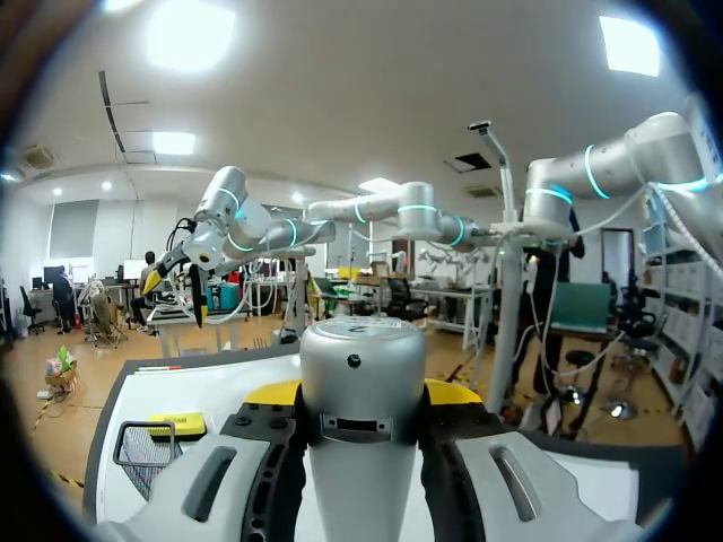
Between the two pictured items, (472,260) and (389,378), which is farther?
(472,260)

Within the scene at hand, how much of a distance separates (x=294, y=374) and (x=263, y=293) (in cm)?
427.3

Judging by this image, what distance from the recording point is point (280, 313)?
4.493m

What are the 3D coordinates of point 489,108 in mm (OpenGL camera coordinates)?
(1213, 1695, -1691)

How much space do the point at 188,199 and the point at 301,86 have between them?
3.540m

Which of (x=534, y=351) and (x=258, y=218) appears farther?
(x=534, y=351)

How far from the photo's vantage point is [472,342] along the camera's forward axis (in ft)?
9.923

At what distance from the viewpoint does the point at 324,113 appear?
80.68 inches

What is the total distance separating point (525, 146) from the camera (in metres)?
2.162

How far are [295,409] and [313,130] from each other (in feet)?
9.828

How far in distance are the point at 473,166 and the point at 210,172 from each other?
407.0 centimetres

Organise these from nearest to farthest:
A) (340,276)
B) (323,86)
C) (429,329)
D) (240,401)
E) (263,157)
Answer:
(240,401)
(323,86)
(263,157)
(429,329)
(340,276)

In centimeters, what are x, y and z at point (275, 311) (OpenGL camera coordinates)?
(-169.5, -58.2, -414.7)

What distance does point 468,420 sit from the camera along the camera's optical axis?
6.4 cm

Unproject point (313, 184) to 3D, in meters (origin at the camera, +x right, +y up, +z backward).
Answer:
(-1.010, 1.779, -4.160)

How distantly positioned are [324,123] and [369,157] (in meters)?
1.022

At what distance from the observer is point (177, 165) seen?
98.25 inches

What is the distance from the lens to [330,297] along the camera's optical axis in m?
2.516

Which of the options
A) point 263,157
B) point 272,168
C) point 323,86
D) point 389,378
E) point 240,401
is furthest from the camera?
point 272,168

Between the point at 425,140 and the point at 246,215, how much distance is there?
9.040 ft

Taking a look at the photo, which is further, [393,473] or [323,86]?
[323,86]

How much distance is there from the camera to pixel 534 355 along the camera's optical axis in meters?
2.303

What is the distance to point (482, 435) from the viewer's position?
55mm
